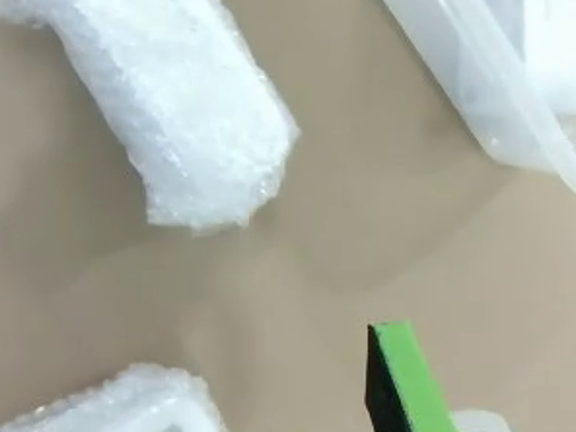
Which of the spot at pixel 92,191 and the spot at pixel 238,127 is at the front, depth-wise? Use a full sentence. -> From the camera's viewpoint, the closer of the spot at pixel 92,191 and the spot at pixel 238,127 is the spot at pixel 238,127.
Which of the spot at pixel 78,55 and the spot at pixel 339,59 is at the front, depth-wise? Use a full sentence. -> From the camera's viewpoint, the closer of the spot at pixel 78,55 and the spot at pixel 339,59 is the spot at pixel 78,55.
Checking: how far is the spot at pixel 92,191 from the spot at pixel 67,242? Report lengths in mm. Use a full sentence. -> The real-world distance between the spot at pixel 92,191 and the spot at pixel 67,242 is approximately 29 mm.
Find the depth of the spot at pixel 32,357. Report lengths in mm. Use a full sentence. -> The camera sees the spot at pixel 32,357 at a depth of 338 mm.
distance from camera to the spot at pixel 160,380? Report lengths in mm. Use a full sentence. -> The distance from the camera to the spot at pixel 160,380 is 313 mm.
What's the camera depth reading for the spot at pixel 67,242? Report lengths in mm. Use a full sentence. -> Measured from the camera, the spot at pixel 67,242 is 341 mm away.
